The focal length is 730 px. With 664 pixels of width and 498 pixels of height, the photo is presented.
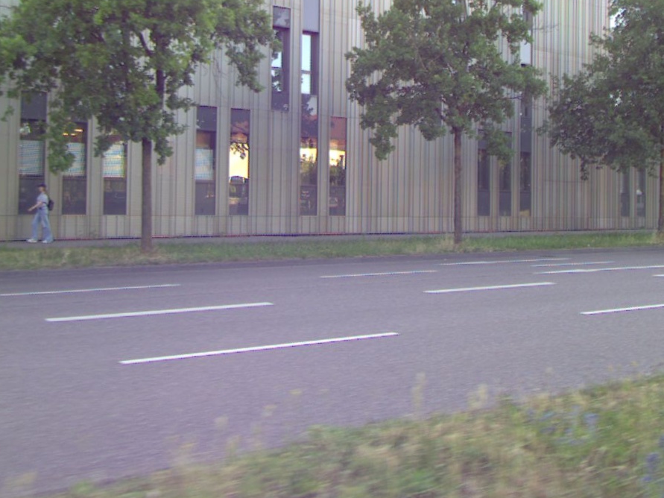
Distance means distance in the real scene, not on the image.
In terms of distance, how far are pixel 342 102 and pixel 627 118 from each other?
10.2m

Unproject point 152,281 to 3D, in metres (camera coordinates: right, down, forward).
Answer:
(-3.06, 0.53, 12.42)

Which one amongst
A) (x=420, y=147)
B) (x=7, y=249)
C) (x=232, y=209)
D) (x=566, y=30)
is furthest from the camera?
(x=566, y=30)

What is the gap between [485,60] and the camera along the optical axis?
74.7ft

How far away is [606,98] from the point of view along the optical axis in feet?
88.1

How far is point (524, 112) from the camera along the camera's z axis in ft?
111

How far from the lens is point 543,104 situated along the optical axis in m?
34.6

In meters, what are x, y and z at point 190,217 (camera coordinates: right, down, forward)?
(-4.89, -1.06, 25.06)

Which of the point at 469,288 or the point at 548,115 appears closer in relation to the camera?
the point at 469,288

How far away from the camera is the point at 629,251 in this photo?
20988 millimetres

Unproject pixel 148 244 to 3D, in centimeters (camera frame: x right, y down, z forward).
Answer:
(-434, -11, 1715)

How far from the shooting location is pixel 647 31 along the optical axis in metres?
24.7

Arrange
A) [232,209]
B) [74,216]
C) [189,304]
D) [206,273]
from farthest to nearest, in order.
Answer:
1. [232,209]
2. [74,216]
3. [206,273]
4. [189,304]

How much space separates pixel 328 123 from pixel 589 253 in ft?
37.9

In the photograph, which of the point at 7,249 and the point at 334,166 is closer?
the point at 7,249

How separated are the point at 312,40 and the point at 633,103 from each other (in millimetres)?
11908

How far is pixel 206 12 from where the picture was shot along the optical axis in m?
15.0

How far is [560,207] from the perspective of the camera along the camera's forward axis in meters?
35.5

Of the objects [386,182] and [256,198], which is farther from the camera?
[386,182]

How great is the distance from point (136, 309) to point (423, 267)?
7.49 metres

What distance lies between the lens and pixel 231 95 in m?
25.5

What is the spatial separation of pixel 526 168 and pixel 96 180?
65.2 ft

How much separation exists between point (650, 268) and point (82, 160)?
16.6 m
